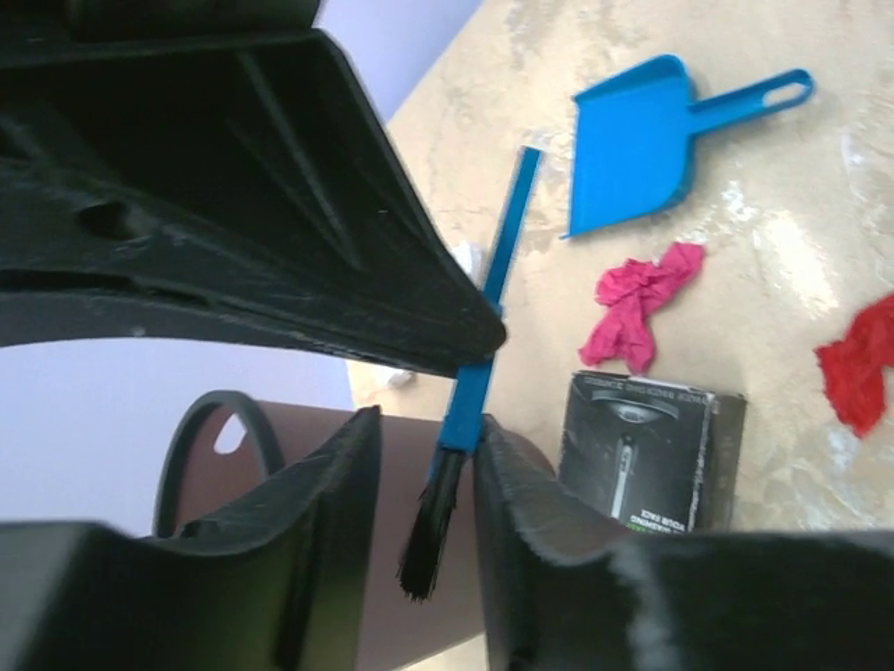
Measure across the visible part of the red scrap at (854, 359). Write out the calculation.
Real size ≈ 6.2 cm
Edge pixels: (854, 318), (854, 434)
Apparent size = 434 - 318 = 116 px
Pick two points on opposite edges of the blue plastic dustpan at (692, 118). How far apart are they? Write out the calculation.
Real size ≈ 17.4 cm
Edge pixels: (573, 173), (796, 70)
Apparent size = √((796 - 573)² + (173 - 70)²) = 246 px
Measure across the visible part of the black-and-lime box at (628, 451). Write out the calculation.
Real size ≈ 10.6 cm
Edge pixels: (561, 443), (736, 466)
Apparent size = √((736 - 561)² + (466 - 443)²) = 177 px
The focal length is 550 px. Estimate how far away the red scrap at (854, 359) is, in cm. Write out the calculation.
Depth = focal length · real size / apparent size = 550 · 6.2 / 116 = 29.4 cm
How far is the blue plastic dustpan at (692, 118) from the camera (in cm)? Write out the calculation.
Depth = focal length · real size / apparent size = 550 · 17.4 / 246 = 38.9 cm
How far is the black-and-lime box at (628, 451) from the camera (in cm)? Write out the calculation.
Depth = focal length · real size / apparent size = 550 · 10.6 / 177 = 32.9 cm
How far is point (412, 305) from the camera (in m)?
0.11
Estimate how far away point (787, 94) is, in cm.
34.0
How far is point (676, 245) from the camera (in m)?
0.38
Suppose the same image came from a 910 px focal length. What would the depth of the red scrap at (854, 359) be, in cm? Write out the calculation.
Depth = focal length · real size / apparent size = 910 · 6.2 / 116 = 48.6 cm
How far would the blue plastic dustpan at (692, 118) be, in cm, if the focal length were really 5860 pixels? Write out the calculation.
Depth = focal length · real size / apparent size = 5860 · 17.4 / 246 = 414.5 cm
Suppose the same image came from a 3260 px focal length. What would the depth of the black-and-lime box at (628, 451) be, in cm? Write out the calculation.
Depth = focal length · real size / apparent size = 3260 · 10.6 / 177 = 195.2 cm
